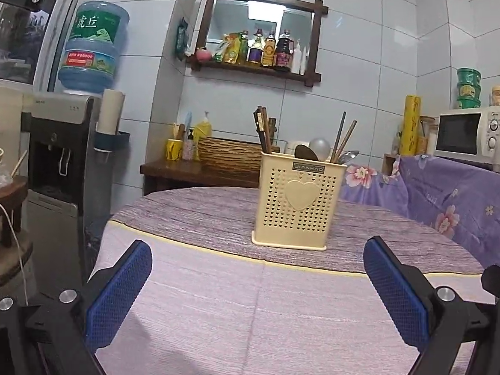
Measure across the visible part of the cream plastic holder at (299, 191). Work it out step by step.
Physical size: about 13.0 cm
Edges: (259, 198), (335, 207)
Size in pixels = sqrt((335 - 259)^2 + (207 - 198)^2) = 77 px
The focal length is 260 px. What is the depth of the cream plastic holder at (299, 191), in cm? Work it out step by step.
Distance from the camera = focal length * physical size / size in pixels = 260 * 13.0 / 77 = 43.9 cm
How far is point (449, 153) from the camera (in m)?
1.014
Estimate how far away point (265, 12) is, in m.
1.410
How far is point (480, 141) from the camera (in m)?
0.794
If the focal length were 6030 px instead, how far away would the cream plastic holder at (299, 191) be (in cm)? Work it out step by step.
Distance from the camera = focal length * physical size / size in pixels = 6030 * 13.0 / 77 = 1018.1 cm
